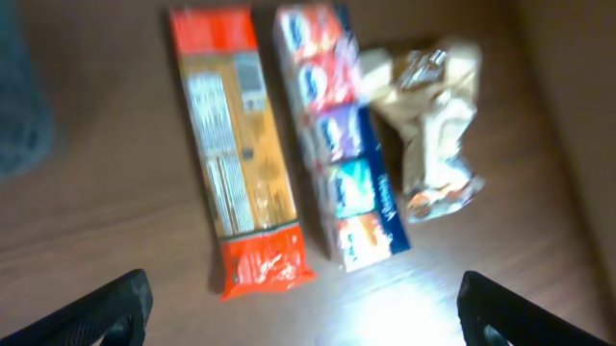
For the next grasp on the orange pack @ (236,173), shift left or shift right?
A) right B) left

B) left

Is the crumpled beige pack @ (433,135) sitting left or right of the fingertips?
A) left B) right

B) right

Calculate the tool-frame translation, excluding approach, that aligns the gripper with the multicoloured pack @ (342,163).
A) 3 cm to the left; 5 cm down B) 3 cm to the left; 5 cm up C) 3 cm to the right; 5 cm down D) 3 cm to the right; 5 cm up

C) 3 cm to the right; 5 cm down

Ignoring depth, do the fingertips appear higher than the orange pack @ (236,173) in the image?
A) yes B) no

B) no

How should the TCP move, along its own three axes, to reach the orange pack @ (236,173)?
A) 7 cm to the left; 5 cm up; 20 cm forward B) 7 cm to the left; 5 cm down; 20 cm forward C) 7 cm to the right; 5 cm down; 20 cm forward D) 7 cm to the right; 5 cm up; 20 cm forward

B) 7 cm to the left; 5 cm down; 20 cm forward

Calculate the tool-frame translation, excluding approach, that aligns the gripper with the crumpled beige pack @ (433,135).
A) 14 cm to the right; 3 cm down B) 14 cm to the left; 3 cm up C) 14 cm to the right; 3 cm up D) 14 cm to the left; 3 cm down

A) 14 cm to the right; 3 cm down

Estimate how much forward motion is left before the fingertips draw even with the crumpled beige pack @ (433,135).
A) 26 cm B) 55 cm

A) 26 cm

